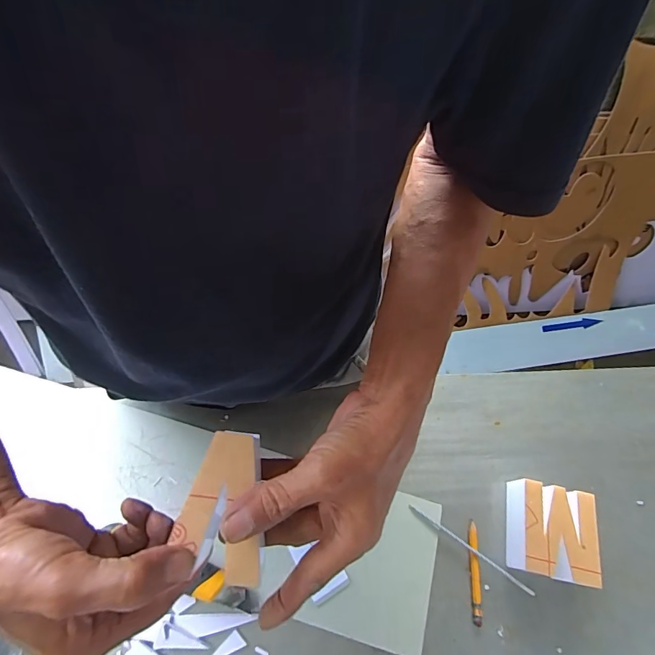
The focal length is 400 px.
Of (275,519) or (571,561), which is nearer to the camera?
(275,519)

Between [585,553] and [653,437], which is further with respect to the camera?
[653,437]

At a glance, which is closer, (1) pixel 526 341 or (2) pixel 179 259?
(2) pixel 179 259

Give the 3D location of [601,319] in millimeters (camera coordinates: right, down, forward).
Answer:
(945, -29, 1380)

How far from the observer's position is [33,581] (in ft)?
0.628

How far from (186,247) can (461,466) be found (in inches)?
15.04

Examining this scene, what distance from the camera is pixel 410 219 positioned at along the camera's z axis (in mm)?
329

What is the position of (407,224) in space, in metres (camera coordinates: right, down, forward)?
(0.066, -0.086, 0.334)

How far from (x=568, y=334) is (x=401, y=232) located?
51.48 inches

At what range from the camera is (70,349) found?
0.333 meters

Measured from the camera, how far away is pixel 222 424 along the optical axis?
0.460 metres

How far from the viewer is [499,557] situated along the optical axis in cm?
40.9

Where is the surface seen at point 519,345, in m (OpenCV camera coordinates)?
(0.658, 0.063, 1.371)

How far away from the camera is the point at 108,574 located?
19.9 centimetres

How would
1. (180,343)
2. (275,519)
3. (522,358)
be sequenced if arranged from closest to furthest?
1. (275,519)
2. (180,343)
3. (522,358)

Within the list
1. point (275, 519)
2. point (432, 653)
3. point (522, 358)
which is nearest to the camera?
point (275, 519)

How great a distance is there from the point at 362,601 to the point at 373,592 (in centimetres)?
1.3

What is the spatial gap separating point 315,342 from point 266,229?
0.389ft

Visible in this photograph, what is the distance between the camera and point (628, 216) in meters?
1.184

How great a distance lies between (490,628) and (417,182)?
42.4 cm

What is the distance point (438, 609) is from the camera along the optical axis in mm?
389

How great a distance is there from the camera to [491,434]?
1.544 feet

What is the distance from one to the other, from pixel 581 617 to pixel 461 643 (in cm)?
12.7
